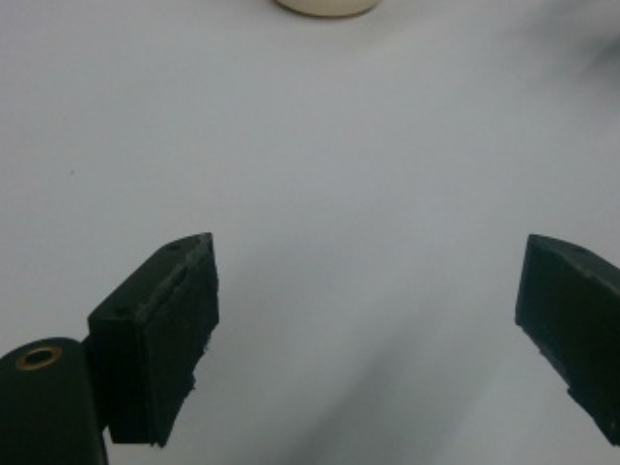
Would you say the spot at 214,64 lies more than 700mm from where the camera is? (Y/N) N.
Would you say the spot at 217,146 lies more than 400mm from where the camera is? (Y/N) N.
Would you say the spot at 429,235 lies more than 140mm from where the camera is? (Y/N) Y.
